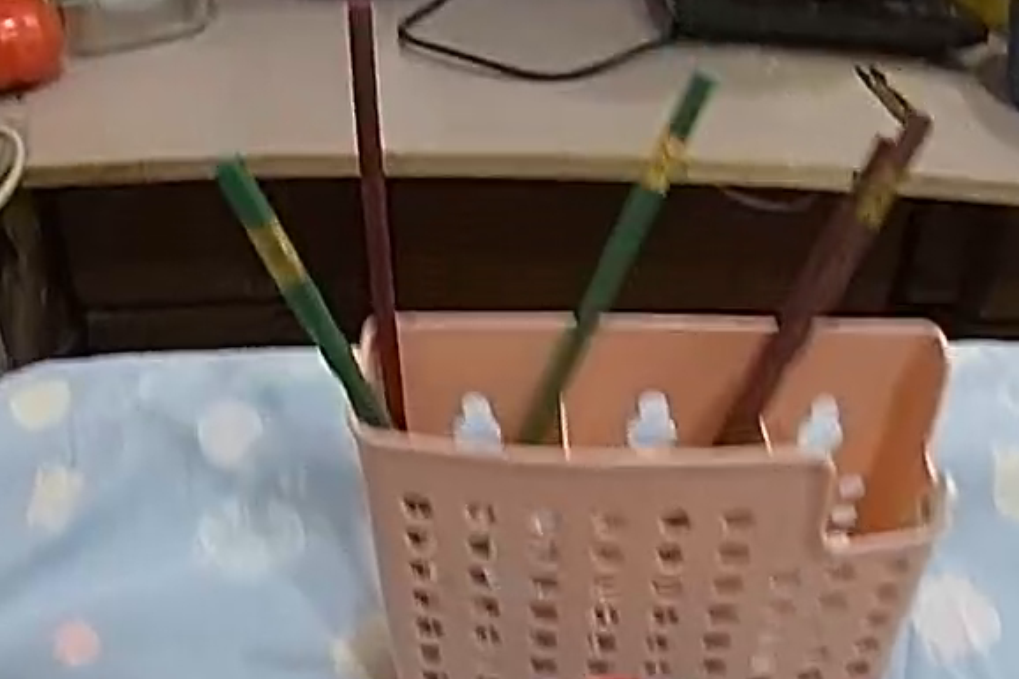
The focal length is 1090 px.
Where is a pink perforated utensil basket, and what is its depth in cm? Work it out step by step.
Pixel: (755, 575)
Endpoints: (372, 529), (940, 529)
Apparent size = 940 - 372 = 568 px
Actual size ~ 17.9 cm
Distance = focal length * actual size / apparent size = 1090 * 17.9 / 568 = 34.4 cm
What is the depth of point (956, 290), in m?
0.952
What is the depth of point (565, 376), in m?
0.349
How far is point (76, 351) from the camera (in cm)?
89.0
